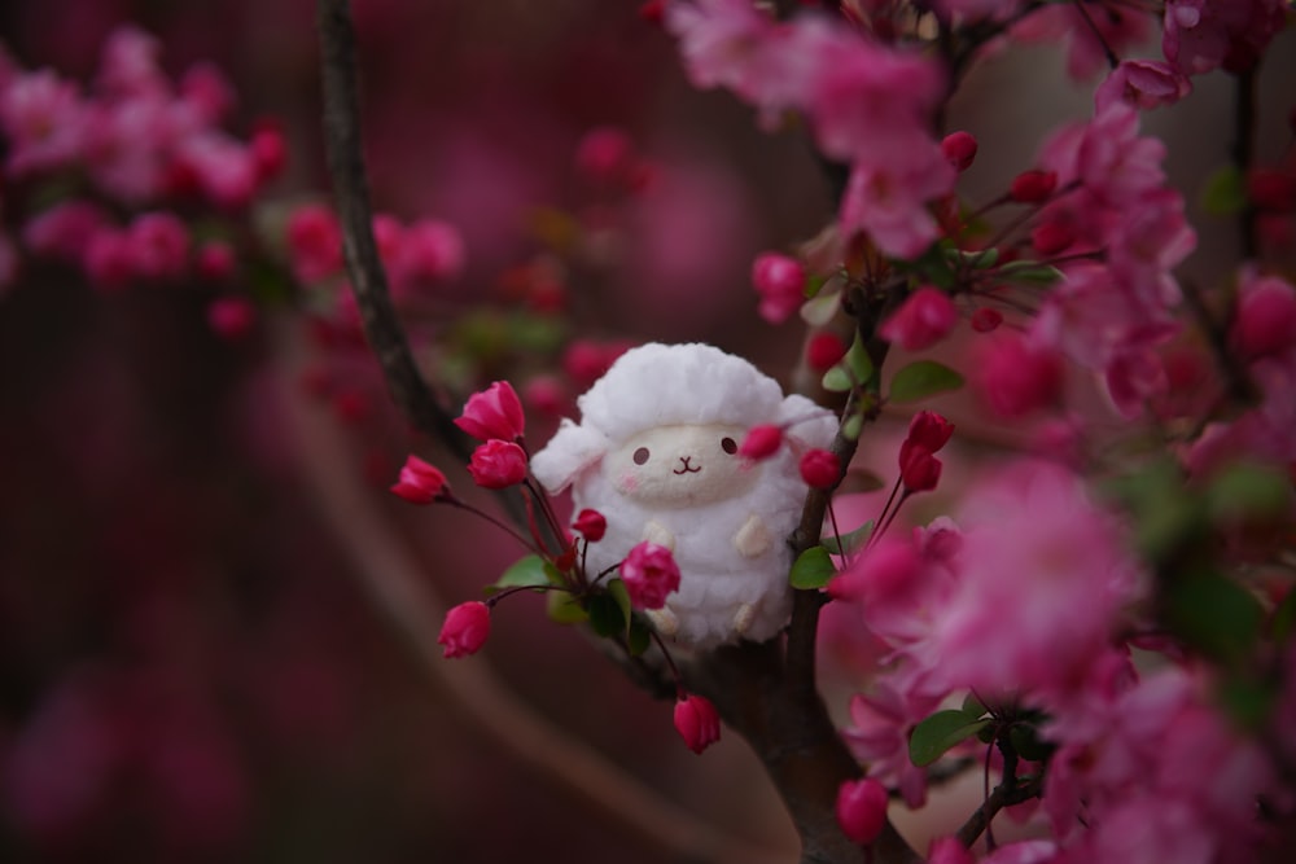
In the real scene, the white sheep plush toy @ <692, 483> and the green leaf @ <1213, 615> are separated by 16 cm, point to point.
The white sheep plush toy is approximately 9 cm in width.
In reality, the pink blossom @ <1030, 584> is 4 cm wide.
